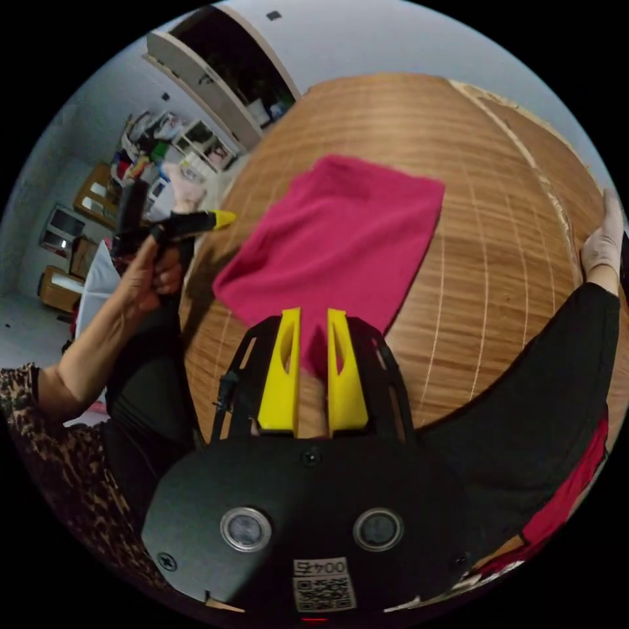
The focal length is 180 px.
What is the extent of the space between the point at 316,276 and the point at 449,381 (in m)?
0.250

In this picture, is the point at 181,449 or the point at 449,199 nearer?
the point at 449,199

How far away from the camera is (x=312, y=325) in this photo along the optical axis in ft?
0.906

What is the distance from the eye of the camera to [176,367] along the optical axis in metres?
0.375

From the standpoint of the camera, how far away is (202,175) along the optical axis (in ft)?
5.737

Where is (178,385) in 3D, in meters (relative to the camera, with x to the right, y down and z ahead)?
(-0.341, 0.164, 0.361)

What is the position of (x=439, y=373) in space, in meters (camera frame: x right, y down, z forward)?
(0.167, 0.072, 0.207)

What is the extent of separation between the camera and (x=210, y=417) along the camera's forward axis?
0.336 metres

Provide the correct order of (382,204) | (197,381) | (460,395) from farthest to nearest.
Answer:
(197,381)
(382,204)
(460,395)

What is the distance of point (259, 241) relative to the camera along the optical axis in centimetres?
31.6

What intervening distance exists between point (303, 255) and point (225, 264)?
0.210 metres

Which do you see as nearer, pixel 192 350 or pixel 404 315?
pixel 404 315

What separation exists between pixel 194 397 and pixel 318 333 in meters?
0.350

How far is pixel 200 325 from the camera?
38.4cm

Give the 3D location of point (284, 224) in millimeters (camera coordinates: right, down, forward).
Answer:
(-57, -176, 309)

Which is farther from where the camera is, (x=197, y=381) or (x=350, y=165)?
(x=197, y=381)

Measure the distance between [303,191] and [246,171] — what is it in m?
0.340

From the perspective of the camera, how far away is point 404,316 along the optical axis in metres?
0.237

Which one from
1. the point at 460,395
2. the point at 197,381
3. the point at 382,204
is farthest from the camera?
the point at 197,381

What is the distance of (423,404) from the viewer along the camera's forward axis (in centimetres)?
20.7

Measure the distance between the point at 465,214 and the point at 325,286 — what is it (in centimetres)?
27.9

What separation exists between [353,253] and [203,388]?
41.5cm

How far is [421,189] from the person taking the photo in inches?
9.06
